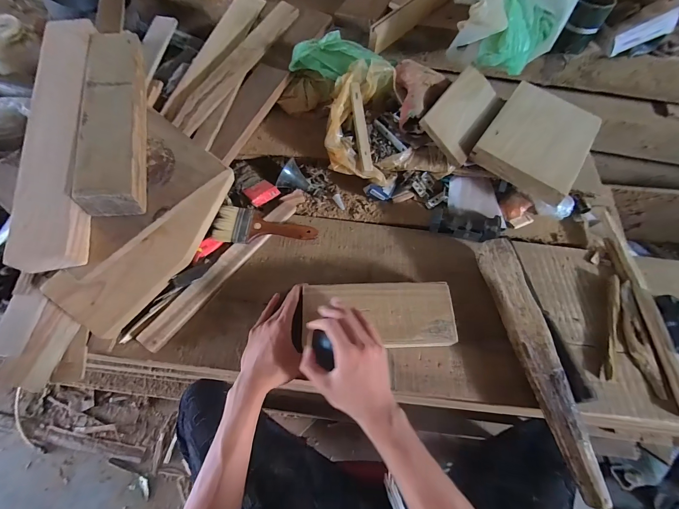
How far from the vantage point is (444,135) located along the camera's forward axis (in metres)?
0.575

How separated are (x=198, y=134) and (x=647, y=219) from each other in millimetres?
1439

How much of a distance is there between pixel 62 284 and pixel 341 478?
50.4cm

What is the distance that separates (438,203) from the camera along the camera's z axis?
0.629 m

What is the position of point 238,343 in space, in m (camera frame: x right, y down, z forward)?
(-0.161, 0.142, 0.478)

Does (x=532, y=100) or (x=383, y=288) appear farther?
(x=532, y=100)

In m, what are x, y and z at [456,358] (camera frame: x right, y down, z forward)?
(0.187, 0.167, 0.482)

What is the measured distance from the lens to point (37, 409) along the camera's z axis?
95.0 cm

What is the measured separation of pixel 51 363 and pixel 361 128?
63.5 cm

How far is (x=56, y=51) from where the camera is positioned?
49.9cm

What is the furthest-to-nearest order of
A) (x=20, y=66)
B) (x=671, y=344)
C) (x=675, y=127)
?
1. (x=675, y=127)
2. (x=20, y=66)
3. (x=671, y=344)

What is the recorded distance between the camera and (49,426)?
3.062ft

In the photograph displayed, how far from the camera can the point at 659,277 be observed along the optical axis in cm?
57.8

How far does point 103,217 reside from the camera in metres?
0.430

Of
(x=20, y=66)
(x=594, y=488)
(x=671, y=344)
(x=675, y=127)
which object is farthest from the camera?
(x=675, y=127)

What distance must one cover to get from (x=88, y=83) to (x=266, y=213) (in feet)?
1.117

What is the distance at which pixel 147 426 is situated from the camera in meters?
0.947

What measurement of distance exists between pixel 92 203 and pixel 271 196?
0.934 feet

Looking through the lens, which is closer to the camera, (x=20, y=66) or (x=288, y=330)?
(x=288, y=330)

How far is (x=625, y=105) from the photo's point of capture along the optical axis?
0.879 metres

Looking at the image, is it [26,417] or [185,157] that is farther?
[26,417]

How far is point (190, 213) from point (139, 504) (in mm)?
912

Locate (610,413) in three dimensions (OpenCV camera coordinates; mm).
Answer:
(416, 243, 460)
